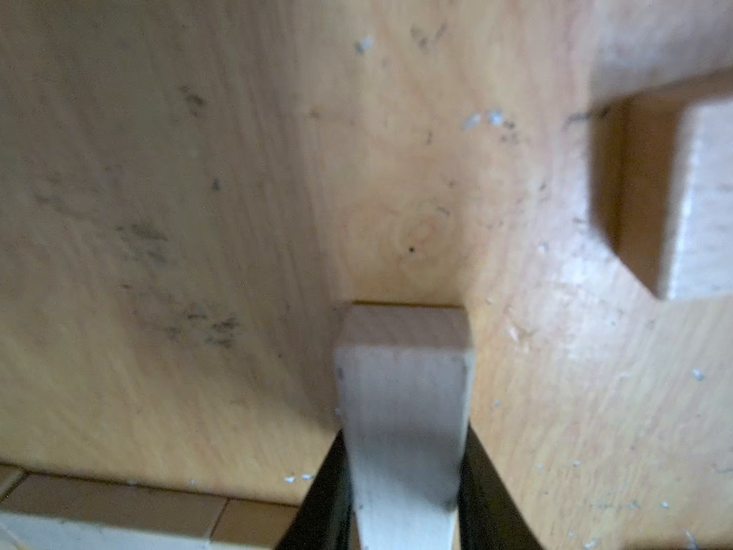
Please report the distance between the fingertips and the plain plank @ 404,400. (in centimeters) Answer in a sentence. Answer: The gap from the gripper tips to the plain plank @ 404,400 is around 3.8 cm.
